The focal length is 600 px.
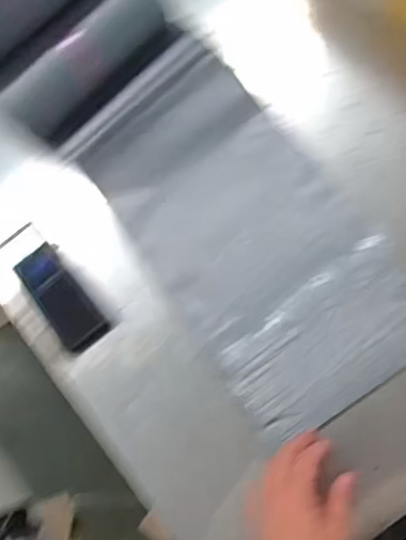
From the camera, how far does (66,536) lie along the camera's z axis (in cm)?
147.0

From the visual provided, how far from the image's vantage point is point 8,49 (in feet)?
2.439

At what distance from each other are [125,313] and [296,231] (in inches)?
8.84

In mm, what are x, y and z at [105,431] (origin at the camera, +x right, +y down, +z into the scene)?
(-113, 190, 697)

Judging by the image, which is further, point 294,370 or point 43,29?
point 43,29

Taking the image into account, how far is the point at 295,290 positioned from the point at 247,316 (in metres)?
0.062

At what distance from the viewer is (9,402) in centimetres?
162.8

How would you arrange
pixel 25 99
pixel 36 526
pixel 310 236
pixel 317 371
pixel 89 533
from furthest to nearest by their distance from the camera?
pixel 89 533 > pixel 36 526 > pixel 25 99 > pixel 310 236 > pixel 317 371

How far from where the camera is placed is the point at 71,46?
2.526ft

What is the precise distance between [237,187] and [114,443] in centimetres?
33.4

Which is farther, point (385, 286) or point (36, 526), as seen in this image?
point (36, 526)

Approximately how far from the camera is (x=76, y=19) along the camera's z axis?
0.762m

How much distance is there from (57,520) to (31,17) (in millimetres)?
1181

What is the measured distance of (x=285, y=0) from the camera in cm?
82.2

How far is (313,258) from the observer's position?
2.233 ft

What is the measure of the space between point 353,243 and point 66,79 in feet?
1.290

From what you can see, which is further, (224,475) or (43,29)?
(43,29)

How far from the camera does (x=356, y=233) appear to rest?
0.675 m

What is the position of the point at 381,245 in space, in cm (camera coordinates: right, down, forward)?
(20.1, -2.6, 66.1)

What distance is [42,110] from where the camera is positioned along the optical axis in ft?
2.576

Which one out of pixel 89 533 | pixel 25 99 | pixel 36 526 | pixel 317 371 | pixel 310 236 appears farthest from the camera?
pixel 89 533

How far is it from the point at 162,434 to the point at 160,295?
0.543 ft

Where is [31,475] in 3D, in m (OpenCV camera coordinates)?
(-0.431, 0.523, 1.516)
